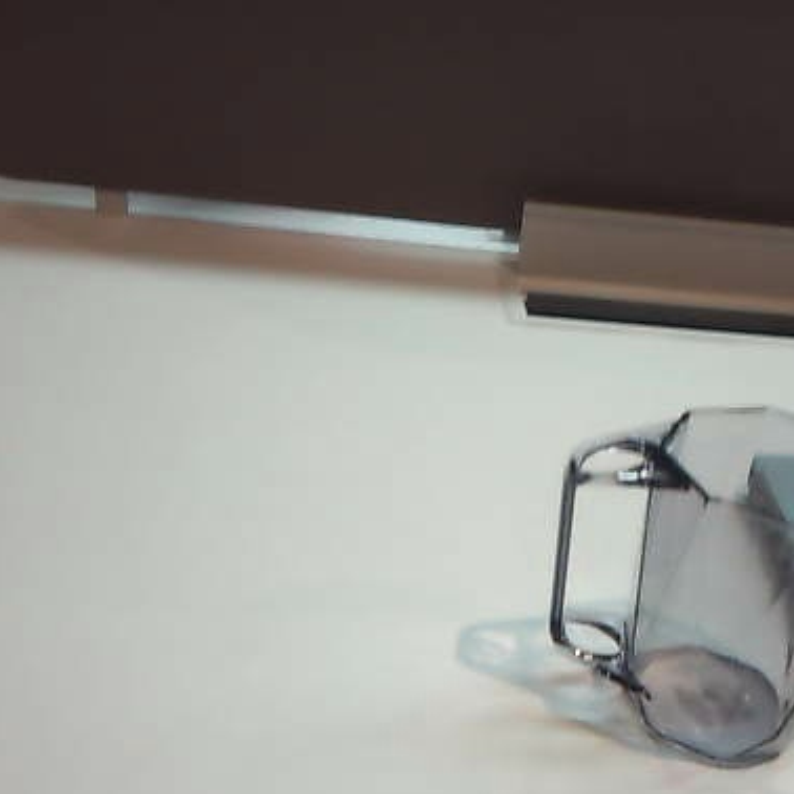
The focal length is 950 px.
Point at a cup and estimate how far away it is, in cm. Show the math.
Position in the image: (757, 656)
Endpoints: (637, 703), (780, 410)
Size in pixels = √((780 − 637)² + (703 − 410)²) = 326 px
Actual size ≈ 11.0 cm
Distance from the camera = focal length × actual size / size in pixels = 950 × 11.0 / 326 = 32.1 cm
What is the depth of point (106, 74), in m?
0.68
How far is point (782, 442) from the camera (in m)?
0.32
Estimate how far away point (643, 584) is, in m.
0.30
